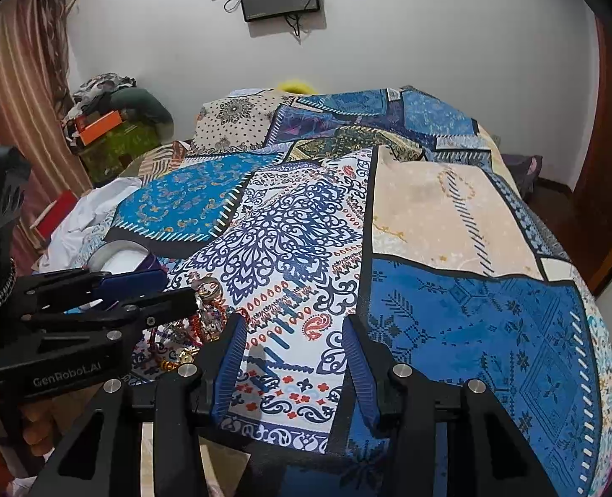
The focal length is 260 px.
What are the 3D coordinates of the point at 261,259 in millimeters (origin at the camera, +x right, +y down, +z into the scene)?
(-30, 7, 175)

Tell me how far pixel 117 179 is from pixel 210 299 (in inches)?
40.31

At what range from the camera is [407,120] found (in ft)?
1.849

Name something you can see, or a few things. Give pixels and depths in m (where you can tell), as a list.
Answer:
- striped curtain [10, 102]
- box [128, 261]: 0.226 m
- white sheet [86, 219]: 0.612 m
- jewelry [199, 316]: 0.151 m

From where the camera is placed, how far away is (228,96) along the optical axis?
0.640 m

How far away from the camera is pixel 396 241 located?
0.188 meters

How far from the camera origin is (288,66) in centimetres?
117.0

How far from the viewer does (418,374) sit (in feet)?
0.245

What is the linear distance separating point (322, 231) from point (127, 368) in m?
0.161

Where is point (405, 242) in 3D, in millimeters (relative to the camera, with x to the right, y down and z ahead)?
(77, -5, 189)

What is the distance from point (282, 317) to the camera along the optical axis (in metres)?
0.147

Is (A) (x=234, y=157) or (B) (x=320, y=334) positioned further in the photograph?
(A) (x=234, y=157)

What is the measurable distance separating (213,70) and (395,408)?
1699 millimetres

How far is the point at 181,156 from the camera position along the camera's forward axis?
950 mm

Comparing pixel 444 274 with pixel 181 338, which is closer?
pixel 181 338

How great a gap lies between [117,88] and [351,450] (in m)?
1.922

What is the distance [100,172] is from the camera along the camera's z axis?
4.192ft
